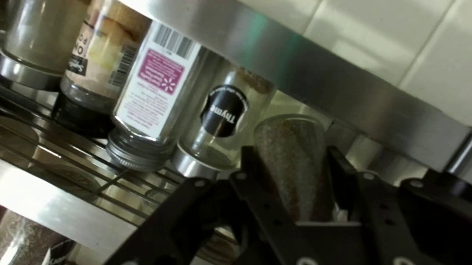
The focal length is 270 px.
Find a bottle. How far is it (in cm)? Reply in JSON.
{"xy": [155, 80], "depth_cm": 16.0}
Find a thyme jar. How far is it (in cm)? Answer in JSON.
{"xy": [222, 110], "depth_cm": 16.0}
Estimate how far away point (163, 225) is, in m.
0.092
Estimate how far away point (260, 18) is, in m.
0.119
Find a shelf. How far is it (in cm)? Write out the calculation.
Location: (353, 95)
Opposite edges: (283, 91), (310, 40)
Span in the image = √((310 − 283)² + (91 − 40)²) = 58 px
Real span ≈ 2.5 cm
Distance from the camera = focal length × real span ÷ span in the image = 270 × 2.5 ÷ 58 = 11.6 cm
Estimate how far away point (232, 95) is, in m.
0.158
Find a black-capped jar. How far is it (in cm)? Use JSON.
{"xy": [100, 62], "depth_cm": 16.6}
